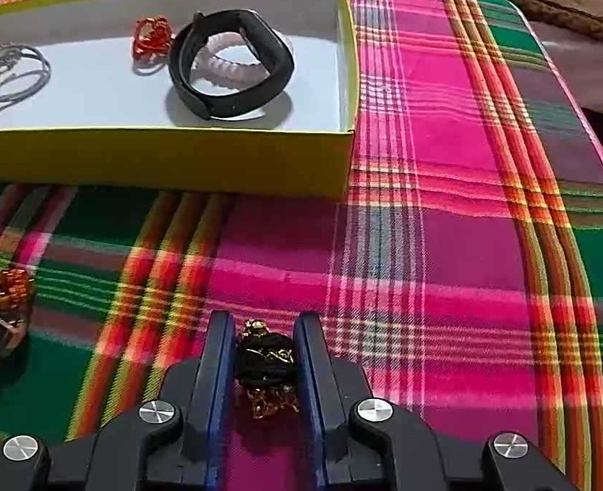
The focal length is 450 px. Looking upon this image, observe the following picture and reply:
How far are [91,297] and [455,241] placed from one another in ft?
0.433

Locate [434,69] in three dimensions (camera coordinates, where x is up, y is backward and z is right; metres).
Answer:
(0.097, -0.230, 0.077)

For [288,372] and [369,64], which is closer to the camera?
[288,372]

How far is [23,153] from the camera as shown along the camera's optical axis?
15.3 centimetres

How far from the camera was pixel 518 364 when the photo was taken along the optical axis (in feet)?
0.430

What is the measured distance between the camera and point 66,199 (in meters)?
0.166

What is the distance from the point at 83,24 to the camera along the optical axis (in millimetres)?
249

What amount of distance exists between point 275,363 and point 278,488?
36 mm

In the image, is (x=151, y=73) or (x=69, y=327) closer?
(x=69, y=327)

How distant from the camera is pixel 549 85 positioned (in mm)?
230

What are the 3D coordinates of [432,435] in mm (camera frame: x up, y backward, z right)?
(-34, -72, 24)

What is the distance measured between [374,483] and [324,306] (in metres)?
0.080

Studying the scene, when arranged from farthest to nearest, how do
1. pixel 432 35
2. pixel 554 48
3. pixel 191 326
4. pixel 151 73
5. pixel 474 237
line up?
pixel 554 48 > pixel 432 35 > pixel 151 73 > pixel 474 237 > pixel 191 326

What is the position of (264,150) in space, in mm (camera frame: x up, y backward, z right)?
(32, -149, -13)

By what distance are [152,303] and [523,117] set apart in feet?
0.655

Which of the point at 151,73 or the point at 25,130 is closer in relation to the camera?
the point at 25,130

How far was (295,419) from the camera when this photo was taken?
0.399 ft

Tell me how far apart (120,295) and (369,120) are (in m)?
0.134

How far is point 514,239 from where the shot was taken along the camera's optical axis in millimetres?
161

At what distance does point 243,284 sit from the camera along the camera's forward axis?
0.147 m

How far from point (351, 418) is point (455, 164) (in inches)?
5.45

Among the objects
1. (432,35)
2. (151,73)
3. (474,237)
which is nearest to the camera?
(474,237)

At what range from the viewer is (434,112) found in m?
0.205
